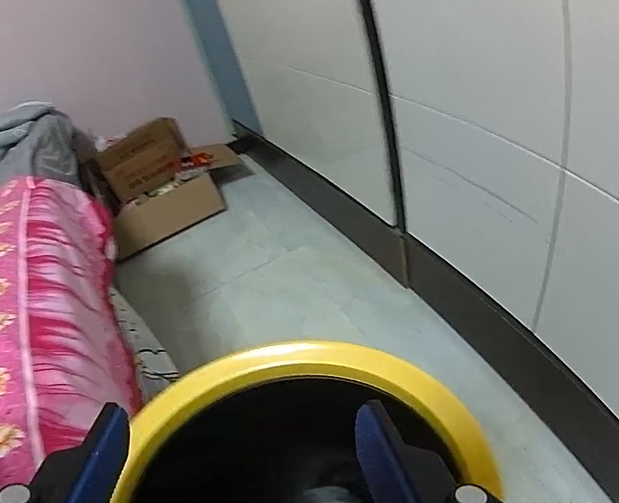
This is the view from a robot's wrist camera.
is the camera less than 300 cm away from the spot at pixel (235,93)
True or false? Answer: true
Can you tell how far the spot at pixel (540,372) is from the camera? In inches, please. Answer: Looks like 27.2 in.
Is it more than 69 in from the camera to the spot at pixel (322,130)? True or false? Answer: false
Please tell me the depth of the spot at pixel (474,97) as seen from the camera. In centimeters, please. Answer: 57.5 cm, roughly.
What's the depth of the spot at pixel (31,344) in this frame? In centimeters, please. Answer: Looks like 36.8 cm.
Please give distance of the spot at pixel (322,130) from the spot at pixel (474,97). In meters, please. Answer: Close to 0.558 m.
